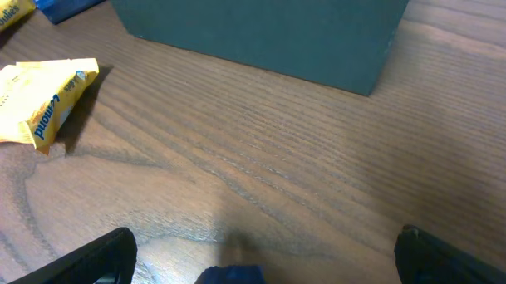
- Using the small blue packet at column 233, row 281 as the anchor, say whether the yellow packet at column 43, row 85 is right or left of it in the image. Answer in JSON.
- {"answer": "left"}
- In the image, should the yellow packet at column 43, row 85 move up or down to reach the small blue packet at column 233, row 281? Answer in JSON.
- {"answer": "down"}
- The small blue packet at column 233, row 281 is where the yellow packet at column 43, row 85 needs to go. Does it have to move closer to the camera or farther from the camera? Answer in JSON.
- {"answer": "closer"}
